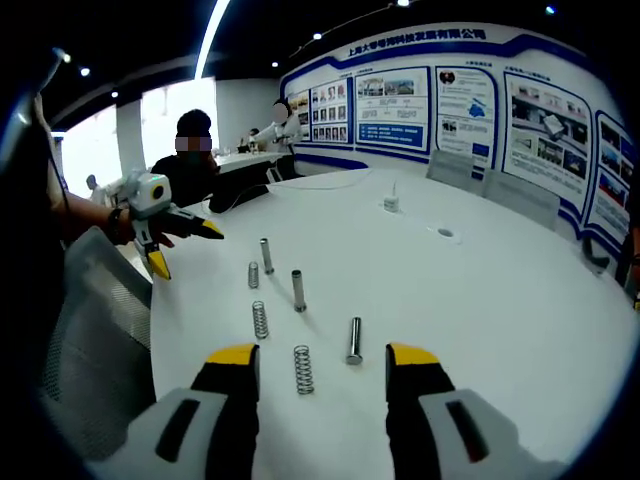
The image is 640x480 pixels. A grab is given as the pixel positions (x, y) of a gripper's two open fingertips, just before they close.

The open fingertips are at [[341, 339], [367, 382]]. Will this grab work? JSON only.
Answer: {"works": false, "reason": "slips"}

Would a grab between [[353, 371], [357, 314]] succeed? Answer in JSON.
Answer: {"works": true}

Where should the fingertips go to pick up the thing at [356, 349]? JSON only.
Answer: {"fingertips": [[340, 339], [369, 340]]}

